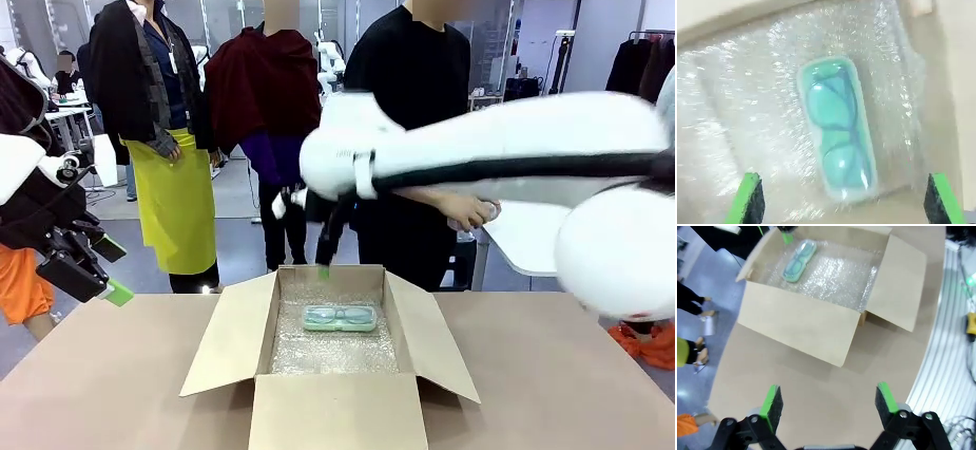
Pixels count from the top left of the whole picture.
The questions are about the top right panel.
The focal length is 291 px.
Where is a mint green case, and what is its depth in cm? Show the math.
Position in the image: (838, 128)
Opposite edges: (819, 134), (867, 122)
Apparent size = √((867 − 819)² + (134 − 122)²) = 49 px
Actual size ≈ 5.0 cm
Depth = focal length × actual size ÷ apparent size = 291 × 5.0 ÷ 49 = 29.7 cm
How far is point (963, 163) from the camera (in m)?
0.246
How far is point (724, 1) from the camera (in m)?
0.187
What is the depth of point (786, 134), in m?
0.314
